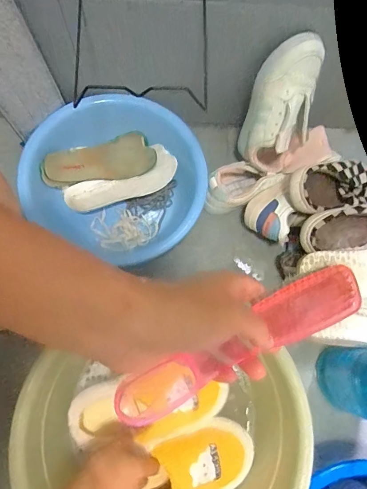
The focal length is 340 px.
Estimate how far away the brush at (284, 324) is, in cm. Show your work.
Edges: (114, 412), (355, 279)
Actual span across the line of sight ≈ 19.3 cm
Apparent span = √((355 - 114)² + (412 - 279)²) = 275 px
Distance = focal length · actual span / apparent span = 340 · 19.3 / 275 = 23.9 cm
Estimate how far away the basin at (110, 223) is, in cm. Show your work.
Edges: (16, 180), (207, 180)
Actual span across the line of sight ≈ 38.7 cm
Apparent span = 207 - 16 = 191 px
Distance = focal length · actual span / apparent span = 340 · 38.7 / 191 = 68.9 cm
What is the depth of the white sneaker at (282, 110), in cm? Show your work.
Edges: (303, 32), (263, 171)
Actual span across the line of sight ≈ 25.5 cm
Apparent span = √((303 - 263)² + (171 - 32)²) = 145 px
Distance = focal length · actual span / apparent span = 340 · 25.5 / 145 = 59.8 cm
